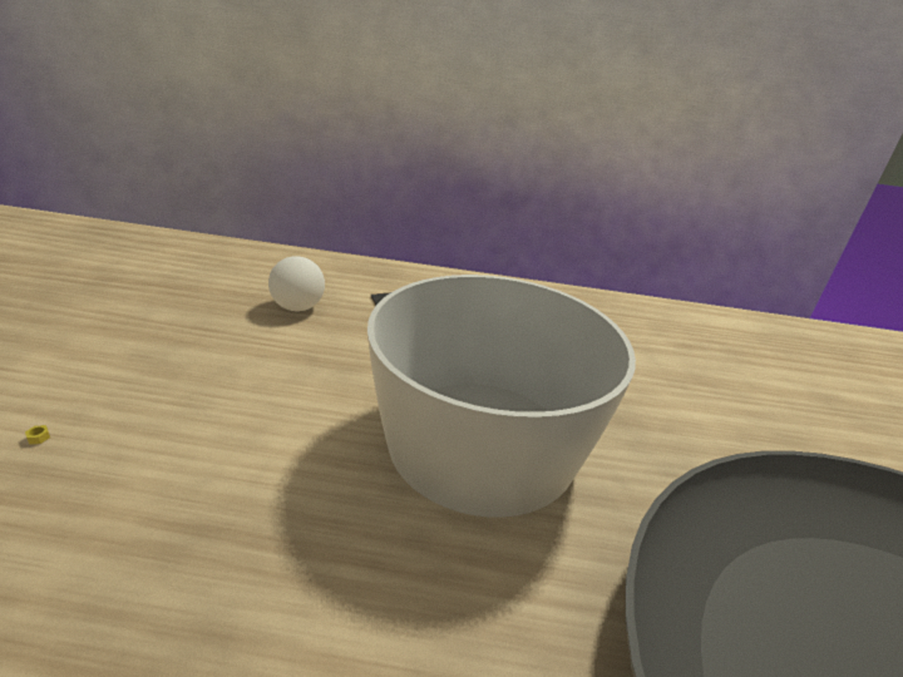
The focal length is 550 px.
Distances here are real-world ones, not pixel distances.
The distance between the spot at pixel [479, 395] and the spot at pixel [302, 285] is 16cm.
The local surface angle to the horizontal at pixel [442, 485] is 78 deg.
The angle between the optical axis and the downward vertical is 59 deg.
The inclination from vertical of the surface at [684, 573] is 65 deg.
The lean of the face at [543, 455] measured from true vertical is 9 deg.
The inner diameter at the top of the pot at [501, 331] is 13cm.
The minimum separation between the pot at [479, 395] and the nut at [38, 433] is 18cm.
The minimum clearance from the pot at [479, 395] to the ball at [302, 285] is 12cm.
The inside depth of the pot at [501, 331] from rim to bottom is 7cm.
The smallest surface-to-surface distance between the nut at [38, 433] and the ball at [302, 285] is 17cm.
